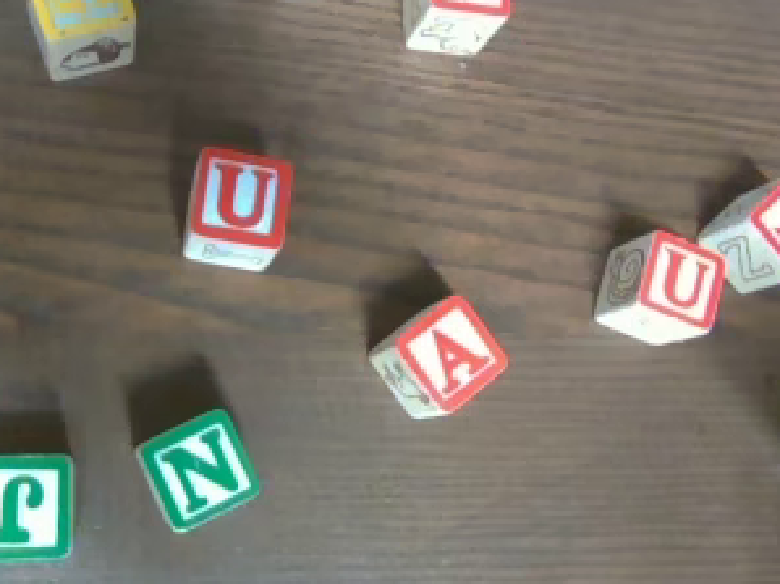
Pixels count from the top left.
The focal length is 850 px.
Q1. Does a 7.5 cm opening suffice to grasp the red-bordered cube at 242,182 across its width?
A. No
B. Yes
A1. B. Yes

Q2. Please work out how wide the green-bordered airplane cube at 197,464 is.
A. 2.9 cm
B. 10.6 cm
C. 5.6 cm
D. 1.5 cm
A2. A. 2.9 cm

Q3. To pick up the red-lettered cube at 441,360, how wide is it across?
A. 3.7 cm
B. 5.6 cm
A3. A. 3.7 cm

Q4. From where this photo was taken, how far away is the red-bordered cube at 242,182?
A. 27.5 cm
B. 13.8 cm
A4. A. 27.5 cm

